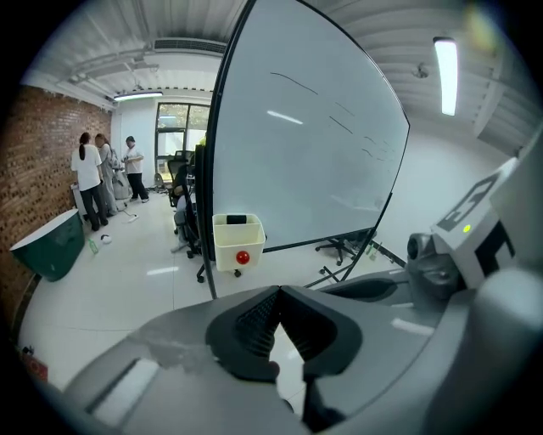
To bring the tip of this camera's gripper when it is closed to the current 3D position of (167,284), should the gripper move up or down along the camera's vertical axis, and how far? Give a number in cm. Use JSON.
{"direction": "down", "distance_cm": 60.8}

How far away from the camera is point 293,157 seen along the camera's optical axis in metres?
0.342

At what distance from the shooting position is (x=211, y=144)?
0.244m

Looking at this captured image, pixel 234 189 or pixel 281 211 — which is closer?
pixel 234 189

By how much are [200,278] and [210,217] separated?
1.144 m

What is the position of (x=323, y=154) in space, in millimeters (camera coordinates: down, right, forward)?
(-206, 163, 373)

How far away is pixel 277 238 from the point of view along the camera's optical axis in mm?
466

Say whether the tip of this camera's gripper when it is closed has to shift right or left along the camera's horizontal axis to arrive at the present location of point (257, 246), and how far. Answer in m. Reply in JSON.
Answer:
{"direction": "left", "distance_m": 0.046}

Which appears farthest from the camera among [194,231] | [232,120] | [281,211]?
[194,231]

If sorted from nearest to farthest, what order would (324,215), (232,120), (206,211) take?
1. (232,120)
2. (206,211)
3. (324,215)

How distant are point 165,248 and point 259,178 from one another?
1787 mm

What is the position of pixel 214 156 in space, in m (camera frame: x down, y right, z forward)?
(-0.140, -0.134, 0.261)

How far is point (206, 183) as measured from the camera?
27.8 centimetres

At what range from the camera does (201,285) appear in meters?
1.093

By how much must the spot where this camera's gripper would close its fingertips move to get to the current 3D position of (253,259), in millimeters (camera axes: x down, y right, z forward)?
(54, -59, 210)

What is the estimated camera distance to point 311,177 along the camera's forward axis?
39.9 cm

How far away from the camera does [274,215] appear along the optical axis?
1.356 feet

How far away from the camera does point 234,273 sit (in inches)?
51.49

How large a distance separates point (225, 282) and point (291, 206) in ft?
3.909

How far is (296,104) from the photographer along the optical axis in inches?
10.51

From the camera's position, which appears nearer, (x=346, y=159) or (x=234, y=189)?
(x=234, y=189)

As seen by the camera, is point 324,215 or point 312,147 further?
point 324,215

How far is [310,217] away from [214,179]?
36.6 centimetres

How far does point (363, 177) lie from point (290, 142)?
434 mm

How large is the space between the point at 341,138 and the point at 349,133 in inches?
2.07

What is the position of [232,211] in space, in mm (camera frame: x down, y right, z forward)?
(-17, -111, 344)

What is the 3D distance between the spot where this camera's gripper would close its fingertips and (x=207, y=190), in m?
0.269
